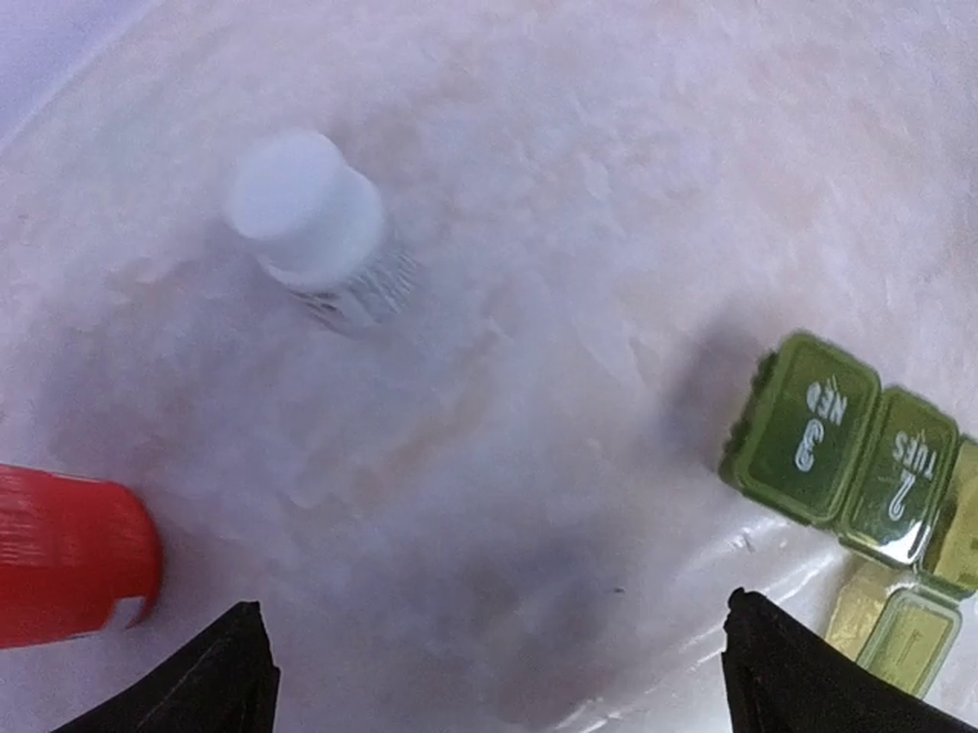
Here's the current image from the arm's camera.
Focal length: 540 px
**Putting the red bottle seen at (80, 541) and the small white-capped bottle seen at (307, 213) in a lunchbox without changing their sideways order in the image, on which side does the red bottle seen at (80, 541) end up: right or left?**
left

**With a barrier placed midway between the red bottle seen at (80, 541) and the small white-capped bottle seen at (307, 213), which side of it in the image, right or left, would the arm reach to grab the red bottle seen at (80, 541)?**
left

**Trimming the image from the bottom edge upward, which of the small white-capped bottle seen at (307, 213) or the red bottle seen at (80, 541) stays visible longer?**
the small white-capped bottle

